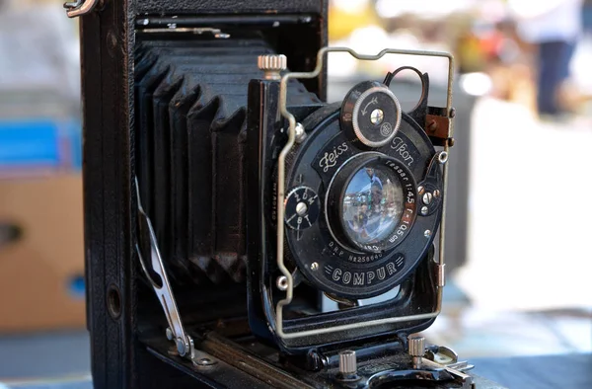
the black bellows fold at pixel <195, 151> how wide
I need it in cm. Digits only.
8.2
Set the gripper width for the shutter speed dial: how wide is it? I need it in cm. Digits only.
1.3
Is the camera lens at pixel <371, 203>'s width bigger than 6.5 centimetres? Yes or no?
no
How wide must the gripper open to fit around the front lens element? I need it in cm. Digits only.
2.5
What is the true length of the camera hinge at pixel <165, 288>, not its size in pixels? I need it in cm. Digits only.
6.4
